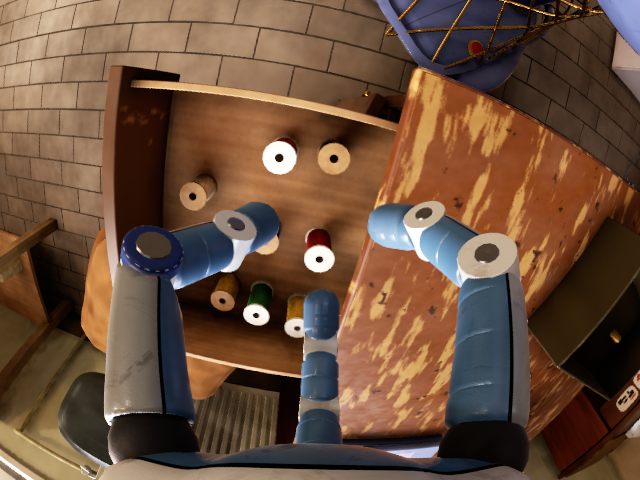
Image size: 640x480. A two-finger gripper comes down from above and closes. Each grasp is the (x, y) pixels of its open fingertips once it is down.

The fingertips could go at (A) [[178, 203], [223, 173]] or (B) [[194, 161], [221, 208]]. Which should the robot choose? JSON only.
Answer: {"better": "B", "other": "blocked"}

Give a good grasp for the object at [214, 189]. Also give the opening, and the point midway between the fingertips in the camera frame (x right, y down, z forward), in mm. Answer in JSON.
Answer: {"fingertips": [[197, 167], [204, 209]], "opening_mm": 52, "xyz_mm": [-138, -60, 329]}

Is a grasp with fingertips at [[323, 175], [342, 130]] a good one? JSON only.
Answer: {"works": false, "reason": "blocked"}

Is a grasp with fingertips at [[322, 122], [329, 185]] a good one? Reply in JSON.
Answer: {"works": false, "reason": "blocked"}

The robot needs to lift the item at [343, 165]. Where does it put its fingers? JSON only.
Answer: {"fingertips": [[314, 139], [348, 169]]}

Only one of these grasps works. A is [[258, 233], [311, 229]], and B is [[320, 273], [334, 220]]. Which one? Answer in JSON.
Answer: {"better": "B", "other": "finger_hits_object"}

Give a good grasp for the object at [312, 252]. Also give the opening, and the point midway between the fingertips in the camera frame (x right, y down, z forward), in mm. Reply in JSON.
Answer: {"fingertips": [[295, 247], [340, 245]], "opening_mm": 53, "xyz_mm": [-2, 7, 349]}

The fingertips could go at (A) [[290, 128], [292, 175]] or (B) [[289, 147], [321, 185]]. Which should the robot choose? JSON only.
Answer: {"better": "A", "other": "finger_hits_object"}

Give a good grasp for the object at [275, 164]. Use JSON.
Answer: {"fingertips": [[261, 139], [303, 166]]}

